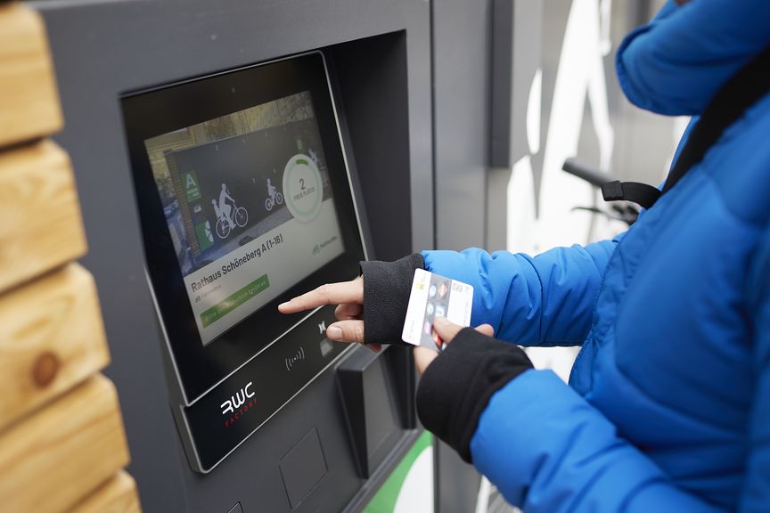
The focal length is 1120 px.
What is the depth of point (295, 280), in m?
1.227
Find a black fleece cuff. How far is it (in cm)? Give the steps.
Pixel: (465, 385)
Edge pixels: (433, 433), (497, 340)
Size in pixels = √((497 − 433)² + (433 − 340)²) = 113 px
True size ≈ 9.9 cm
Depth = focal length × true size ÷ size in pixels = 1120 × 9.9 ÷ 113 = 98.1 cm
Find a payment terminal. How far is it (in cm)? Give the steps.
Pixel: (243, 237)
Edge pixels: (233, 451), (250, 66)
Size in pixels = √((250 − 233)² + (451 − 66)²) = 385 px
True size ≈ 39.1 cm
Depth = focal length × true size ÷ size in pixels = 1120 × 39.1 ÷ 385 = 113.7 cm
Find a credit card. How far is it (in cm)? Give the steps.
Pixel: (434, 306)
Edge pixels: (408, 343), (455, 280)
Size in pixels = √((455 − 408)² + (343 − 280)²) = 79 px
True size ≈ 7.9 cm
Depth = focal length × true size ÷ size in pixels = 1120 × 7.9 ÷ 79 = 112.0 cm
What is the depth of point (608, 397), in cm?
95.7
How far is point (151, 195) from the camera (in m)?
1.037
